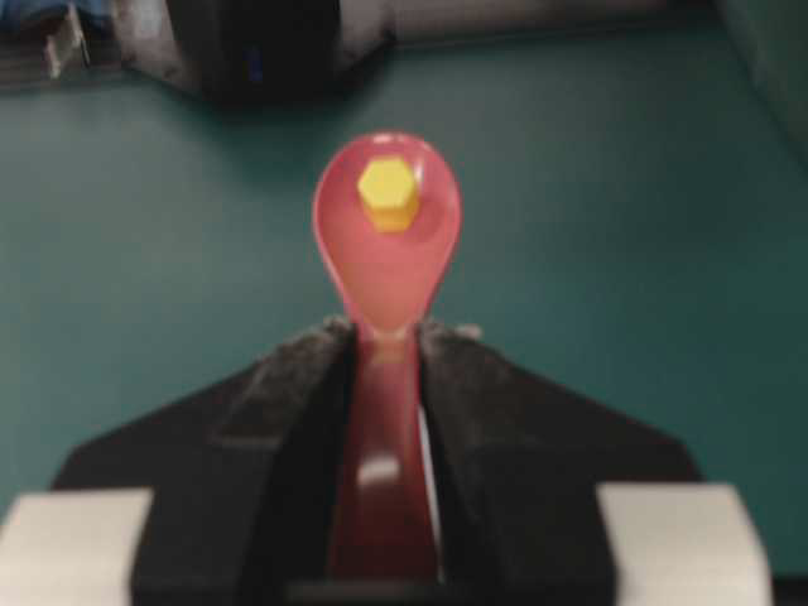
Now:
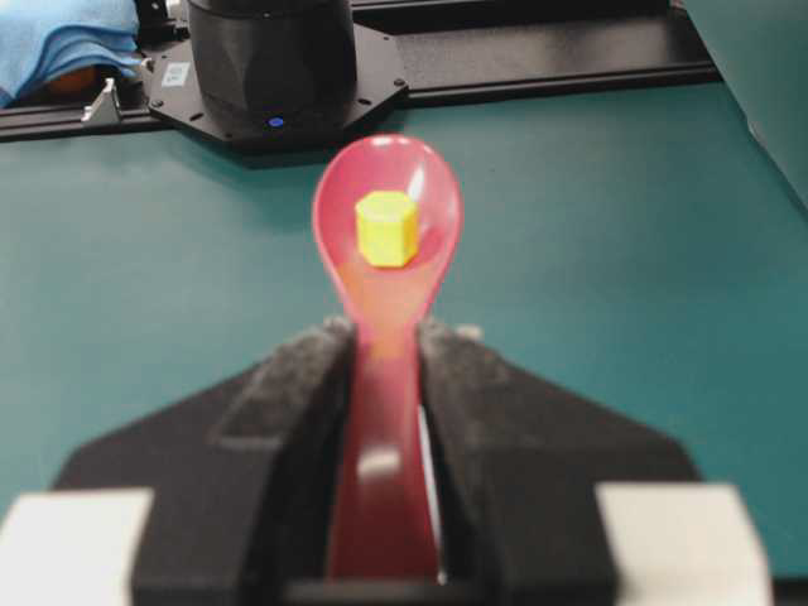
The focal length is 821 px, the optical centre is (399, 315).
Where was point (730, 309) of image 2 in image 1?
[735, 270]
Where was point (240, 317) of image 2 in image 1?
[224, 287]
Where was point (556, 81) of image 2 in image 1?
[550, 26]
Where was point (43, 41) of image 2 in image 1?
out of view
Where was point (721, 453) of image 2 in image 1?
[729, 423]
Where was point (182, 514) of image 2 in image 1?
on the gripper
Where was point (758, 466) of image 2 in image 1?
[767, 436]
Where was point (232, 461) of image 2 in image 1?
on the gripper
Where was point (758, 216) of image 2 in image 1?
[763, 169]
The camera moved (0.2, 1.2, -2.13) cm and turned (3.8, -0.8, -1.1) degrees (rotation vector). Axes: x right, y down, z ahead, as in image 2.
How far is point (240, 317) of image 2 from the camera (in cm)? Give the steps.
Same point in image 1: (224, 287)
Lens distortion: small
Without the rotation = (224, 287) rotated by (-3.8, 0.8, 1.1) degrees = (236, 338)
Shift in y = 338 - 317 = 21 px
Pixels from centre = 338 - 315 = 23 px
Depth = (focal length * move down - pixels from centre * move ahead) / shift = (821 * 1.2 - 23 * (-2.13)) / 21 = (985.2 - (-48.99)) / 21 = 1034.19 / 21 = 49.2 cm
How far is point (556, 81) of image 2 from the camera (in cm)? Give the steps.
Same point in image 1: (550, 26)
Lens distortion: small
Without the rotation = (550, 26) rotated by (-3.8, 0.8, 1.1) degrees = (564, 88)
Shift in x = 564 - 556 = 8 px, too small to triangulate
Depth by eye ~ 66.6 cm
